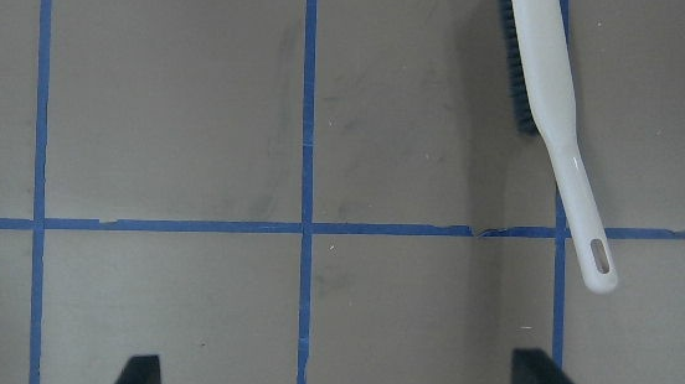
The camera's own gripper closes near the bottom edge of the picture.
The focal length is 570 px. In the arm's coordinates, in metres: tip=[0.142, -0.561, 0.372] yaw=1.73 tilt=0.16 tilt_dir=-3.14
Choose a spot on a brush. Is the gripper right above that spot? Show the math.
Brush: pixel (549, 94)
Spot straight below the gripper: (296, 245)
Gap right in the image ≈ 0.216 m
Gap up in the image ≈ 0.128 m
Image right, in the arm's axes = (cos(yaw), sin(yaw)) = (cos(1.73), sin(1.73)) = (-0.159, 0.987)
Image up, in the arm's axes = (-sin(yaw), cos(yaw)) = (-0.987, -0.159)
Move = gap right × image right + gap up × image up = 0.216 × (-0.159, 0.987) + 0.128 × (-0.987, -0.159) = (-0.161, 0.193) m
Goal = tip + move = (0.142, -0.561) + (-0.161, 0.193) = (-0.019, -0.368) m
Length of the move = √((-0.161)² + 0.193²) = 0.251 m
Lined up (within 0.02 m)? 0.251 ≥ 0.02, so no
